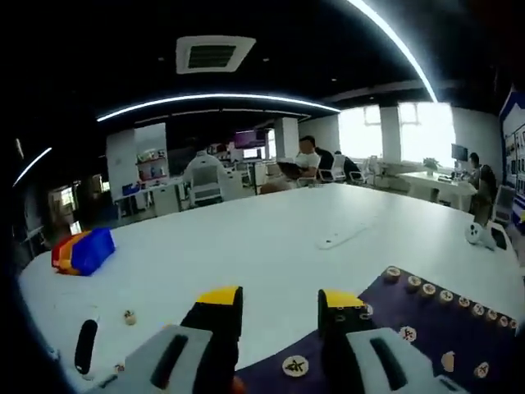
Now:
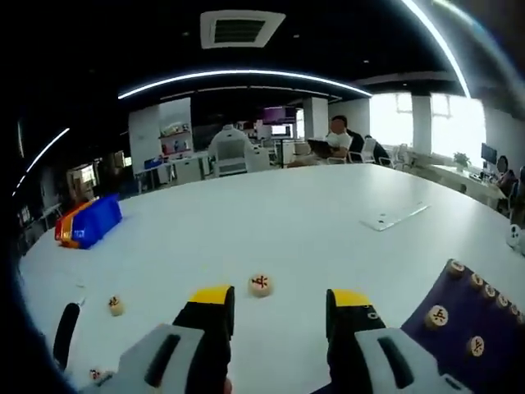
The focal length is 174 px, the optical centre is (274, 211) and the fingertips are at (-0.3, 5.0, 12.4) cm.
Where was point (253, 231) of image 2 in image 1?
[229, 255]
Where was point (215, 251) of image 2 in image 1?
[201, 272]
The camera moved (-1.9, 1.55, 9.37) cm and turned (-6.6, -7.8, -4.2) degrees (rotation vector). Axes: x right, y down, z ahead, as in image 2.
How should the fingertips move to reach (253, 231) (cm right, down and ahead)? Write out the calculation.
Same point in image 1: (229, 255)
Lens distortion: small
With the camera's turn undone = (229, 255) rotated by (6.6, 7.8, 4.2) degrees = (252, 231)
Shift in x = 252 - 253 = -1 px, too small to triangulate
Depth ≈ 29.3 cm
Right of the camera = (x - centre x) · depth / focal length = (253 - 274) · 29.3 / 174 = -3.5 cm
Down from the camera = (y - centre y) · depth / focal length = (231 - 211) · 29.3 / 174 = 3.4 cm
Offset = (right, down, depth) - fingertips = (-3.5, 3.4, 29.3) - (-0.3, 5.0, 12.4) = (-3.2, -1.6, 16.9) cm
Between the fingers? no
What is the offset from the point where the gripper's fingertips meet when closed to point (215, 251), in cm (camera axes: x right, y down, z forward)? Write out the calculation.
Same point in image 1: (201, 272)
Lens distortion: too large to triangulate
Depth ≈ 24.1 cm
Right of the camera ≈ -8.8 cm
Down from the camera ≈ 5.9 cm
Offset = (right, down, depth) - fingertips = (-8.8, 5.9, 24.1) - (-0.3, 5.0, 12.4) = (-8.5, 0.9, 11.7) cm
Between the fingers? no
